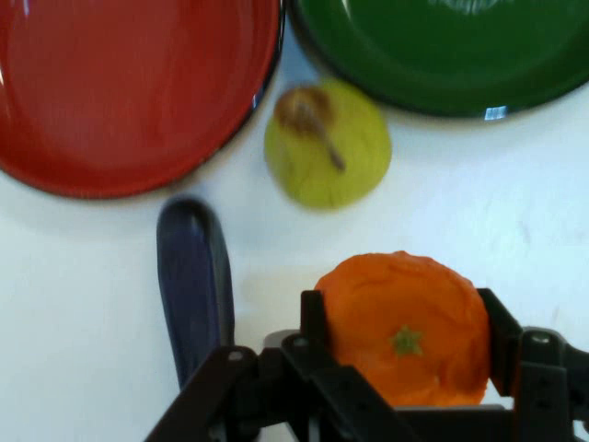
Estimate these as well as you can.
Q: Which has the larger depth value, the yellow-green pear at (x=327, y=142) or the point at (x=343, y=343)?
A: yellow-green pear at (x=327, y=142)
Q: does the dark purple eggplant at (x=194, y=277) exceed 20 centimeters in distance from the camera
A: yes
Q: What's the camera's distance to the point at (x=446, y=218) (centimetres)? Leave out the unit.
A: 35.6
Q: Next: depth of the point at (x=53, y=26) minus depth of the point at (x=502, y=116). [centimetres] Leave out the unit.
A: 8.0
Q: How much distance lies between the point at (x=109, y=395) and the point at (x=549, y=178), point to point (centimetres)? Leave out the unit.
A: 32.4
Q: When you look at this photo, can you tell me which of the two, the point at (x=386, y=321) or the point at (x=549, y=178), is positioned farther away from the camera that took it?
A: point at (x=549, y=178)
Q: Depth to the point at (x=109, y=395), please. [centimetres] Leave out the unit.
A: 38.8
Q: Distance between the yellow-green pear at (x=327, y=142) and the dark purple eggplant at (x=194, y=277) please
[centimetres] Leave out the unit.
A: 12.0
